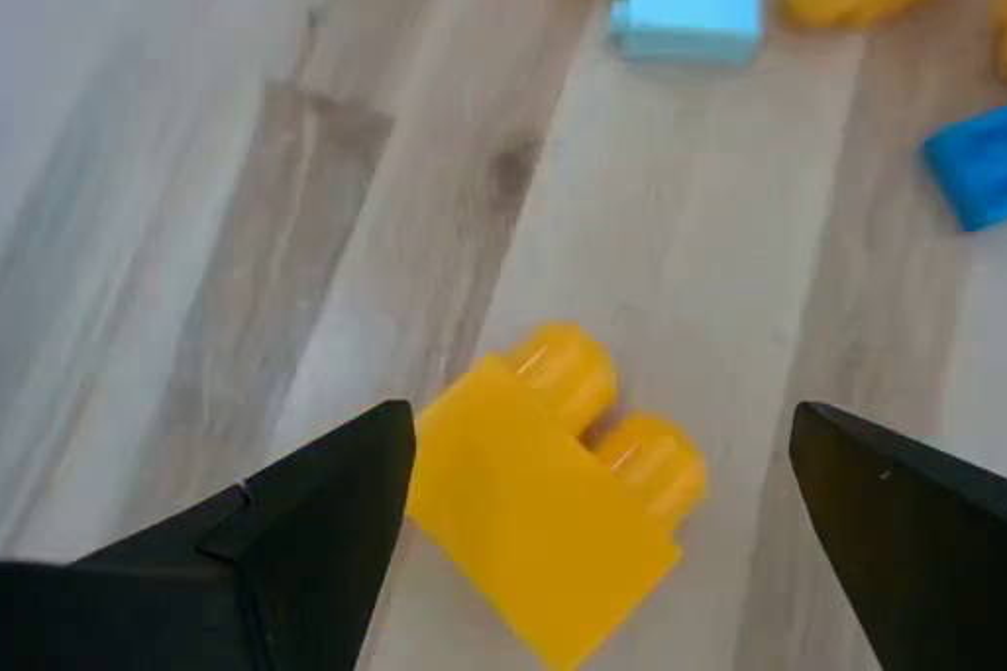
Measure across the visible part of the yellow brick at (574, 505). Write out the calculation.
True span ≈ 6.2 cm
Edge pixels: (460, 378), (650, 590)
Span in pixels = √((650 − 460)² + (590 − 378)²) = 285 px
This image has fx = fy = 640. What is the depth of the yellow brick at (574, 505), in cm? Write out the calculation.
Distance = focal length × true span / span in pixels = 640 × 6.2 / 285 = 13.9 cm
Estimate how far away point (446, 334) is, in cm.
18.0
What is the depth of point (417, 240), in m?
0.18
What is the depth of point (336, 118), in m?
0.19
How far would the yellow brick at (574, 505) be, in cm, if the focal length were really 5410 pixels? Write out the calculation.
Distance = focal length × true span / span in pixels = 5410 × 6.2 / 285 = 117.7 cm
